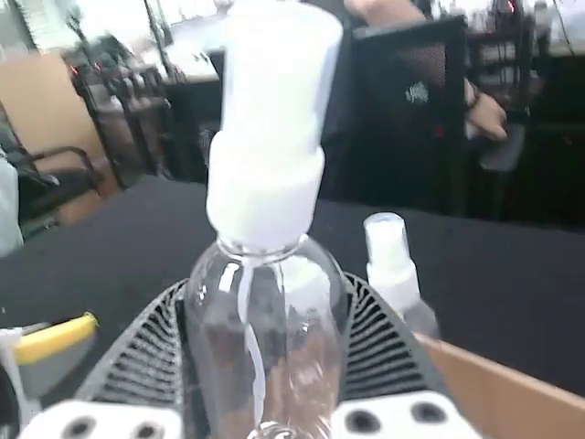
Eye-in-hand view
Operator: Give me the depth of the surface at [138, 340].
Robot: About 9.8 cm.
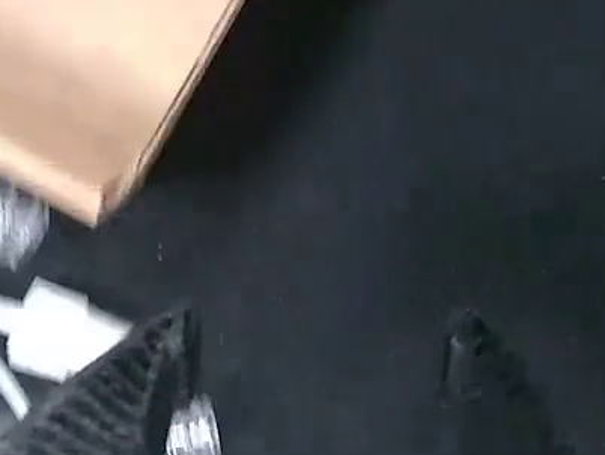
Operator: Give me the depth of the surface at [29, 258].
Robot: About 20.4 cm.
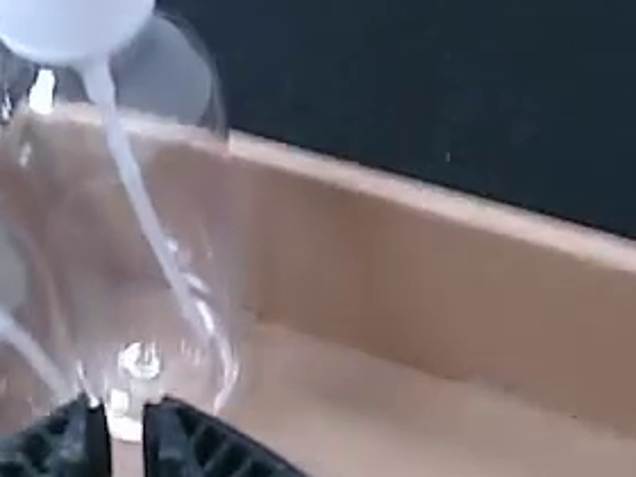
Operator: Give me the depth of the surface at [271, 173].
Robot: About 19.9 cm.
